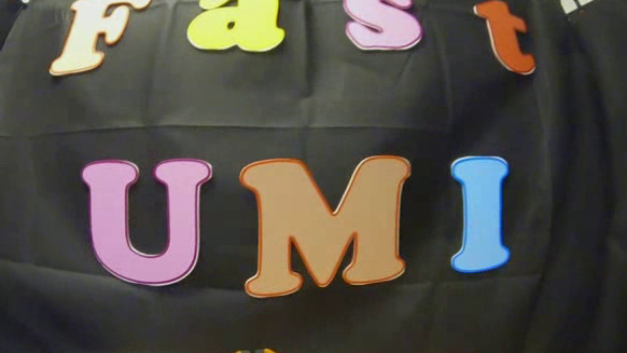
Tell me the distance from the viewpoint to pixel [5, 42].
[A] 25.4 inches
[B] 48.9 inches
A
What's the depth of pixel [337, 222] in this frame?
[A] 25.3 inches
[B] 15.8 inches
A
Could you tell me how far apart pixel [87, 212] and pixel [272, 126] really are?
[A] 31.2 inches
[B] 17.7 inches
B
Give me the depth of pixel [386, 135].
[A] 26.4 inches
[B] 13.5 inches
A
Less than 70 inches from the camera: is that where pixel [272, 126] is?
[A] No
[B] Yes
B
What is the depth value of pixel [87, 212]?
[A] 24.1 inches
[B] 39.2 inches
A
